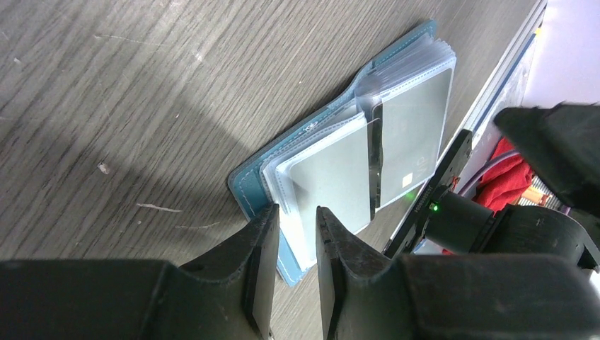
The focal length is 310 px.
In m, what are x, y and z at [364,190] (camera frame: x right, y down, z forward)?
(0.038, 0.011, 0.183)

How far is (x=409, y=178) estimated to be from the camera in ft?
0.679

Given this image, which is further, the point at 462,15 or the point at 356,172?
the point at 462,15

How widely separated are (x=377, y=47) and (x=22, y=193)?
0.158 meters

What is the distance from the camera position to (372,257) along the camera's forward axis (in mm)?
81

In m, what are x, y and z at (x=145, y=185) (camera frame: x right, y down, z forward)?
(-0.051, 0.004, 0.100)

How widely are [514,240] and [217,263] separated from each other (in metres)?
0.301

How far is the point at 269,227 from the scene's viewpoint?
110 mm

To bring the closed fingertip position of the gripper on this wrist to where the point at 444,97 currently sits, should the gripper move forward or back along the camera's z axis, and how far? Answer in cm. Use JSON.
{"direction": "forward", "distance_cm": 2.6}

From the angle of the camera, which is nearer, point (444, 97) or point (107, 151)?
point (107, 151)

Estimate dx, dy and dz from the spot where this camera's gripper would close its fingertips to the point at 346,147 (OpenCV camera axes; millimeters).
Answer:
(25, -30, 3)

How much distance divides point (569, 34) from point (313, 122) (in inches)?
18.07

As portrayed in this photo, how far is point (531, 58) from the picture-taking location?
17.37 inches

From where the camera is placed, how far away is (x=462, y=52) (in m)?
0.251

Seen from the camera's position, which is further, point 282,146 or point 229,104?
point 282,146

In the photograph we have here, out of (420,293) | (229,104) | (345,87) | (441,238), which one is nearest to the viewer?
(420,293)

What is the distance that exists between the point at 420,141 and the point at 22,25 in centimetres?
18.2

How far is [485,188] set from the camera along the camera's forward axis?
535mm

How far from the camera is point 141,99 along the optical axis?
88mm

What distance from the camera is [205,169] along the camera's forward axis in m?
0.115

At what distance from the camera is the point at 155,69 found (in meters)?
0.088

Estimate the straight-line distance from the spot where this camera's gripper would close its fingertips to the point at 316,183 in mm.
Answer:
17

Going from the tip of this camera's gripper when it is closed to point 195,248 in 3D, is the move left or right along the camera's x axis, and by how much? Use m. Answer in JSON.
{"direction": "left", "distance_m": 0.041}

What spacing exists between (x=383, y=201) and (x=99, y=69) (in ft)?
0.568

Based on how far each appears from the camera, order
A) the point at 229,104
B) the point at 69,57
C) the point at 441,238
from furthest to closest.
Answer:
1. the point at 441,238
2. the point at 229,104
3. the point at 69,57

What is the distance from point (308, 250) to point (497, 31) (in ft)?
0.932

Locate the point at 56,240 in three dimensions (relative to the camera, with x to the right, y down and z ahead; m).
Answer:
(-0.070, 0.020, 0.087)
